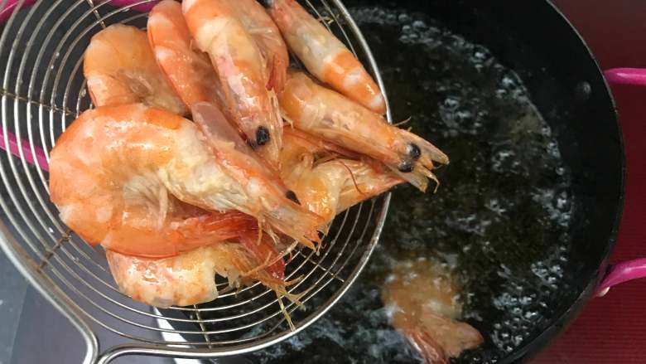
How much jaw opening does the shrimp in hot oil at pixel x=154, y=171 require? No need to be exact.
5 centimeters
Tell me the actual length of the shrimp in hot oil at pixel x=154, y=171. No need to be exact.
10 centimeters
